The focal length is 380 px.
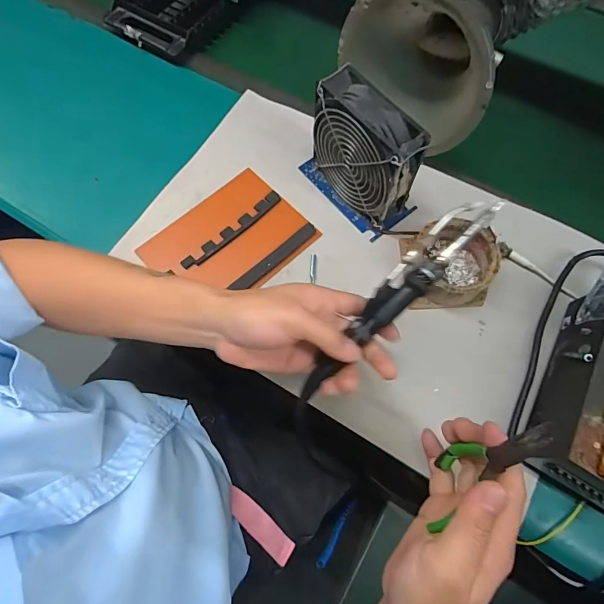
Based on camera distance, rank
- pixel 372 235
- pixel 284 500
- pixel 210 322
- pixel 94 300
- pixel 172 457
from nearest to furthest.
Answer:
pixel 210 322, pixel 94 300, pixel 172 457, pixel 372 235, pixel 284 500

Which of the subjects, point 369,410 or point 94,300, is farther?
point 369,410

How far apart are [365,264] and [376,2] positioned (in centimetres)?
25.8

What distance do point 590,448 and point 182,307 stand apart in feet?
1.087

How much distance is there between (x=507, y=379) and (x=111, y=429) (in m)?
0.391

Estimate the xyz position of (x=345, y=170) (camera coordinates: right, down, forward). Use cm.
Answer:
(4.8, -14.4, 41.2)

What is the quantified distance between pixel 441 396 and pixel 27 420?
34.2 centimetres

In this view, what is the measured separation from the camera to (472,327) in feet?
1.311

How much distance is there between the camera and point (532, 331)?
389 mm

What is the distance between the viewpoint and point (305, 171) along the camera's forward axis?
46.8 centimetres

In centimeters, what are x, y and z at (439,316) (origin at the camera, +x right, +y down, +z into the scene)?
(14.7, 1.5, 40.5)

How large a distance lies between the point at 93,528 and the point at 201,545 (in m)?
0.105

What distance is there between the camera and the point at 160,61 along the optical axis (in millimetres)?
534

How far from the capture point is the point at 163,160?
473 mm

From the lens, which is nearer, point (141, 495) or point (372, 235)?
point (141, 495)

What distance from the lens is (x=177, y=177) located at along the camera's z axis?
0.464 m

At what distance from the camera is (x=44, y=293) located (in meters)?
0.335

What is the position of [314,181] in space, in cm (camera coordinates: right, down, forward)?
(1.6, -14.8, 46.4)

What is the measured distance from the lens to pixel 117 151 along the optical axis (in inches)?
19.21

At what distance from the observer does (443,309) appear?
0.407 meters

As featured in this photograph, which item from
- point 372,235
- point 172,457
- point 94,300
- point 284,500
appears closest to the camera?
point 94,300

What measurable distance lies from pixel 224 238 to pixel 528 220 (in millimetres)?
354

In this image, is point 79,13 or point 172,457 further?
point 79,13
